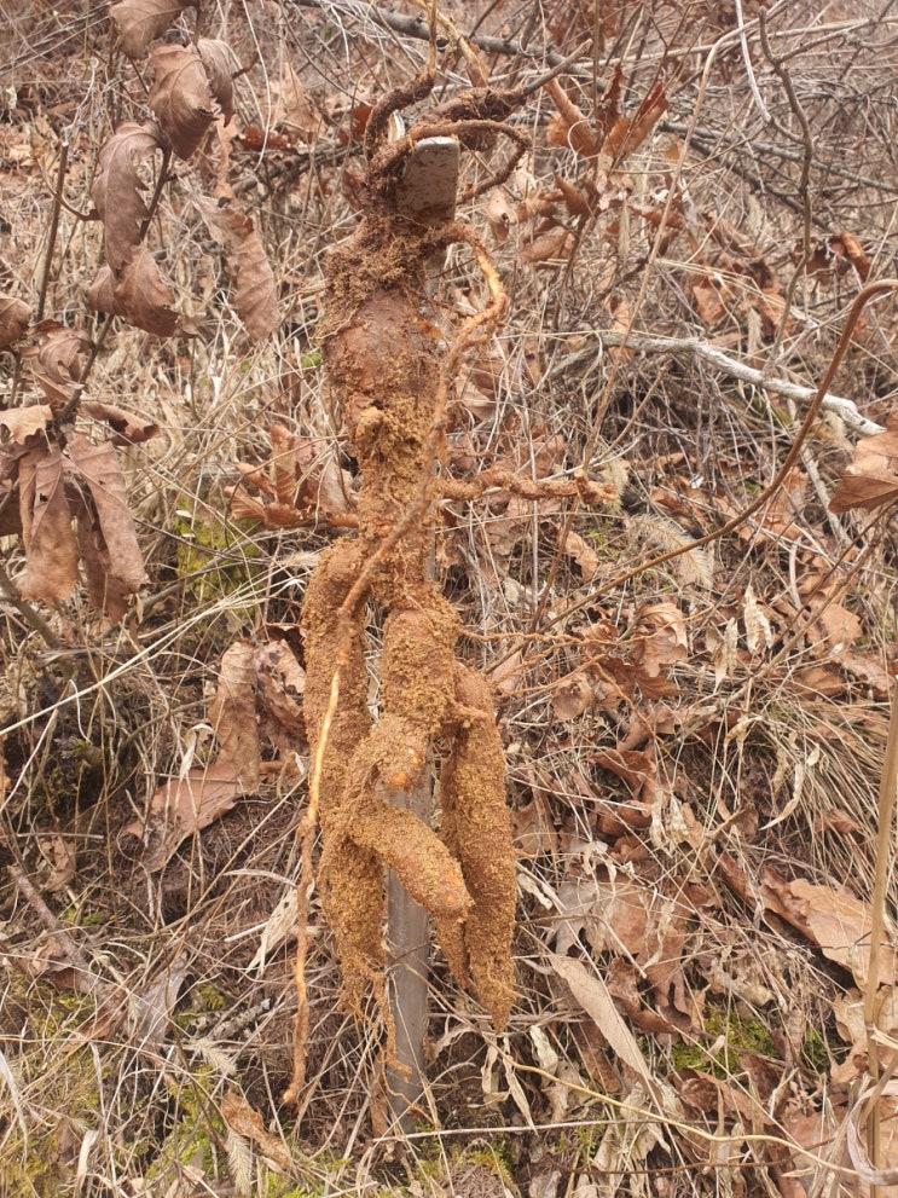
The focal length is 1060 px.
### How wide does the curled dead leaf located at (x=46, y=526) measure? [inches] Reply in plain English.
The physical width of the curled dead leaf located at (x=46, y=526) comes out to 1.2 inches.

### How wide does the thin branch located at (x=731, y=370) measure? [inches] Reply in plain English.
The physical width of the thin branch located at (x=731, y=370) comes out to 0.5 inches.

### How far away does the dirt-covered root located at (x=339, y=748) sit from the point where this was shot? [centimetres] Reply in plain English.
The camera is separated from the dirt-covered root located at (x=339, y=748) by 54.3 centimetres.

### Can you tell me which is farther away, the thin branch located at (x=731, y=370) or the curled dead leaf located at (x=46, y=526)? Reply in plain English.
Ranking the thin branch located at (x=731, y=370) and the curled dead leaf located at (x=46, y=526) by depth, the farther comes out as the thin branch.

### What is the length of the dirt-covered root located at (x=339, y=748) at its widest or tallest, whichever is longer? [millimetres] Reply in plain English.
Based on the photo, the length of the dirt-covered root located at (x=339, y=748) is estimated at 238 millimetres.

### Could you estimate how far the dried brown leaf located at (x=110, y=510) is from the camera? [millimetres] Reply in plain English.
Measured from the camera, the dried brown leaf located at (x=110, y=510) is 661 millimetres away.

